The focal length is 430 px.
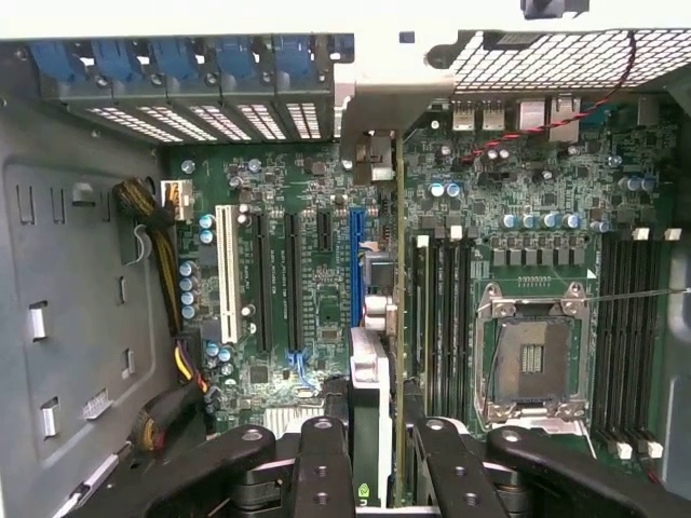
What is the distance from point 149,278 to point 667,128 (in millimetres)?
334

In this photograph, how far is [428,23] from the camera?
116 mm

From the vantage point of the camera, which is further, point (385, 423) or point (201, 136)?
point (201, 136)

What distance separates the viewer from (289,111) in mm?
186

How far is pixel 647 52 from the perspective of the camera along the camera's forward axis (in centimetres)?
17.5

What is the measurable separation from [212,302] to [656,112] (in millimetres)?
290

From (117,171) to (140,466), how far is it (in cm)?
14.6

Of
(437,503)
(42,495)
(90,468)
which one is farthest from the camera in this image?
(90,468)

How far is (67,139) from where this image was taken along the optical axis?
0.570ft

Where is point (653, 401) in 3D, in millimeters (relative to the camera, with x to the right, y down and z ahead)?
(213, 95, 289)

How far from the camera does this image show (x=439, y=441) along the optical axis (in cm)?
9.9

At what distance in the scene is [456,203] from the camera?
0.891ft

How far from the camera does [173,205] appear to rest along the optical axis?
0.23 meters

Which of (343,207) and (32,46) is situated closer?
(32,46)

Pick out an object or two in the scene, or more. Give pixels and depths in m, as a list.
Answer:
- gpu (373,378): 0.129 m
- CPU socket (534,362): 0.284 m
- motherboard (282,325): 0.278 m

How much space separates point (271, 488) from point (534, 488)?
0.193 ft

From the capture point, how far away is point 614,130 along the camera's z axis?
267mm

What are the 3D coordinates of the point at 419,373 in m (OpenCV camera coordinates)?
(0.050, 0.073, 0.282)
